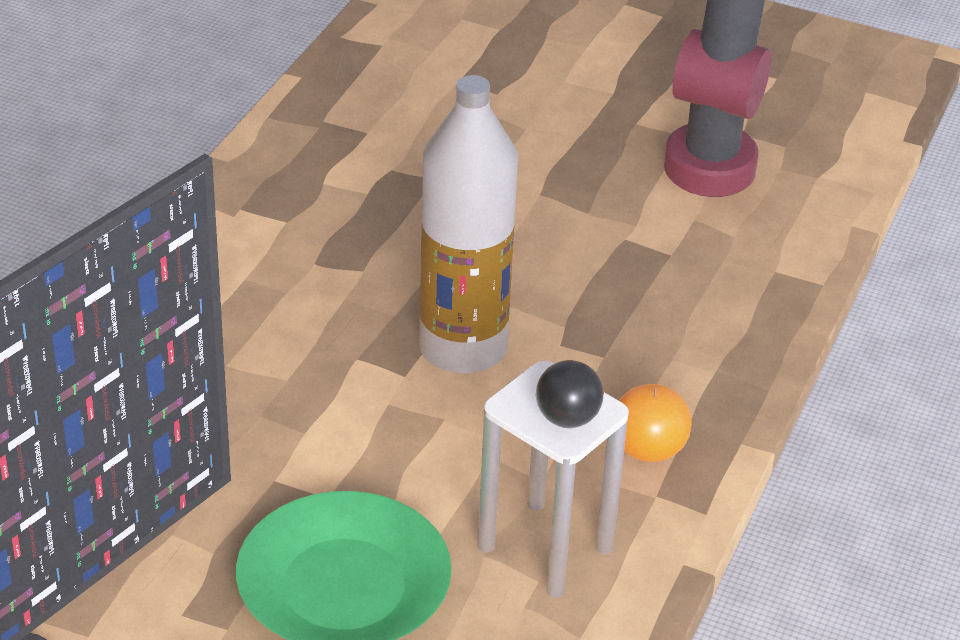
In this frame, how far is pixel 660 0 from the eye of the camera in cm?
262.8

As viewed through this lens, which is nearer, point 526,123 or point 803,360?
point 803,360

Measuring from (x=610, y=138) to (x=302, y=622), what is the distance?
0.787 meters

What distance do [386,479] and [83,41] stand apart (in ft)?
6.085

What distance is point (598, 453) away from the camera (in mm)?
2024

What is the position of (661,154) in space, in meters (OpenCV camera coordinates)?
(0.202, -0.184, 2.387)

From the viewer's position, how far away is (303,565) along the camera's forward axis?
189.8cm

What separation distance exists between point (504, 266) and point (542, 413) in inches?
11.21

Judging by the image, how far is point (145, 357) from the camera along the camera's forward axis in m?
1.643

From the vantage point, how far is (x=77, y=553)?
168.8cm

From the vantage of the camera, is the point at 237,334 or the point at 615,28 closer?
the point at 237,334

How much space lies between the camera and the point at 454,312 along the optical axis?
205.3 centimetres

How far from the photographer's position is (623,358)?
2.127 meters

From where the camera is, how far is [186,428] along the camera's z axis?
173.1 cm

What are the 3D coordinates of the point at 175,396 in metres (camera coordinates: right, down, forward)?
(-0.241, 0.060, 1.698)

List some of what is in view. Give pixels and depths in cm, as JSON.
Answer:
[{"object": "bottle", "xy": [467, 235], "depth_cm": 199.0}, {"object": "ball", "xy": [569, 394], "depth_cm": 176.2}]

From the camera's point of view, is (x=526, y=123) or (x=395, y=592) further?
(x=526, y=123)

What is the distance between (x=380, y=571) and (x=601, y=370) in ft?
1.135
